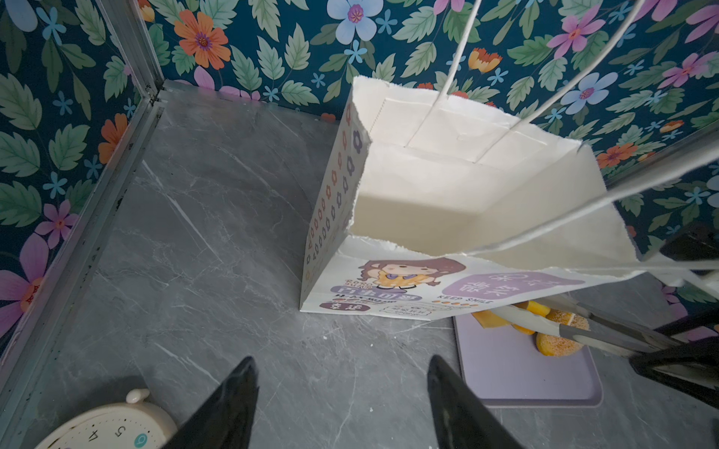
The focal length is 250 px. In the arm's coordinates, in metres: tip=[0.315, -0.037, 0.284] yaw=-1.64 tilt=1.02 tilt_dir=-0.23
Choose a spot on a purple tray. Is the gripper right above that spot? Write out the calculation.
Purple tray: at (510, 376)
Where the gripper would land: (286, 383)
Gap right in the image ≈ 0.347 m
Gap up in the image ≈ 0.006 m
Image right, in the arm's axes = (cos(yaw), sin(yaw)) = (cos(-1.64), sin(-1.64)) = (-0.069, -0.998)
Image up, in the arm's axes = (-sin(yaw), cos(yaw)) = (0.998, -0.069)
Move = gap right × image right + gap up × image up = 0.347 × (-0.069, -0.998) + 0.006 × (0.998, -0.069) = (-0.018, -0.347) m
Target = tip + move = (0.315, -0.037) + (-0.018, -0.347) = (0.297, -0.384) m
Length of the move = √((-0.018)² + (-0.347)²) = 0.347 m
Lined up (within 0.02 m)? 0.347 ≥ 0.02, so no
